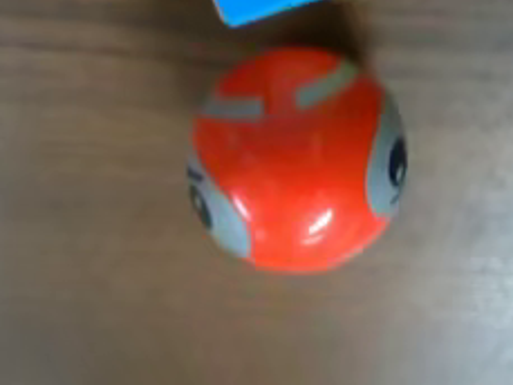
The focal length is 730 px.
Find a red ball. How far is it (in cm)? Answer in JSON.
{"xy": [299, 137], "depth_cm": 16.9}
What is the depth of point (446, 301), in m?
0.260
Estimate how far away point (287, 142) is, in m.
0.170
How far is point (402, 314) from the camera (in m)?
0.264
